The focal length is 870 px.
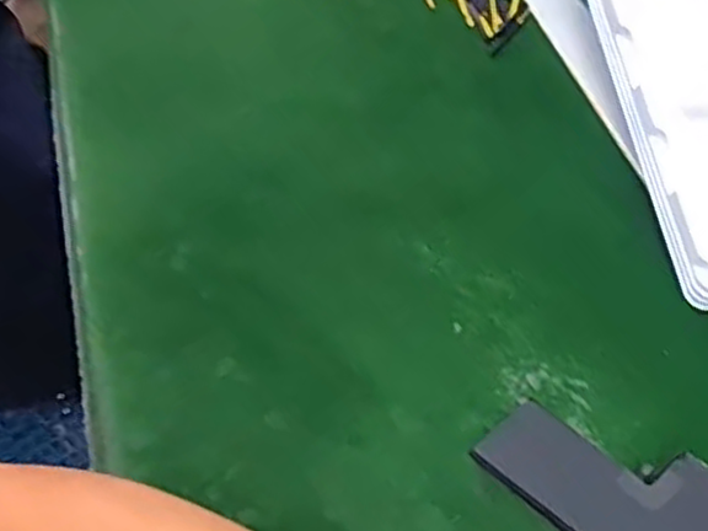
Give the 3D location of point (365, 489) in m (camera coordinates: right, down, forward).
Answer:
(0.004, 0.092, 0.355)

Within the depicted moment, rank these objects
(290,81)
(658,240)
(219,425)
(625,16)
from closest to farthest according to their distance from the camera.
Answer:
(219,425)
(658,240)
(625,16)
(290,81)

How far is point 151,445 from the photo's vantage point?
0.379m

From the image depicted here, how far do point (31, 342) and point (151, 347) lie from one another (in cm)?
36.4

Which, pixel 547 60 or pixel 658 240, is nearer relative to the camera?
pixel 658 240

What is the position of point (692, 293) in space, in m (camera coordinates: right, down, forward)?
(0.166, 0.012, 0.411)

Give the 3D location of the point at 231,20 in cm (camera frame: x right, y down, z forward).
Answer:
(-7.9, -16.4, 65.6)

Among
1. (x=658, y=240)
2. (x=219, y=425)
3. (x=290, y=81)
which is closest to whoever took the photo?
(x=219, y=425)

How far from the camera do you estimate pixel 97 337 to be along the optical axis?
1.390ft

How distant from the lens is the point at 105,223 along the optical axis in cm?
47.7

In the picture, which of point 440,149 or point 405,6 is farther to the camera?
point 405,6

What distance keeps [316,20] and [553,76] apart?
0.506 feet

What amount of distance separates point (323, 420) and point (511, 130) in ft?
0.738

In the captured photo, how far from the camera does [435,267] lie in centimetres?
44.7

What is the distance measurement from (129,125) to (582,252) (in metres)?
0.274

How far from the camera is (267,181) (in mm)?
506

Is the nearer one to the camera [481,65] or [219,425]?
[219,425]

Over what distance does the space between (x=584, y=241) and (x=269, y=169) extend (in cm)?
18.0

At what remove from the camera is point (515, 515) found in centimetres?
33.9

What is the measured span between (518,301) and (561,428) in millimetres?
85

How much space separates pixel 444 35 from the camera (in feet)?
1.938

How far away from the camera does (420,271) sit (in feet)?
1.458

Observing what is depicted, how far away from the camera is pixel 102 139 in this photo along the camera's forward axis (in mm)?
543
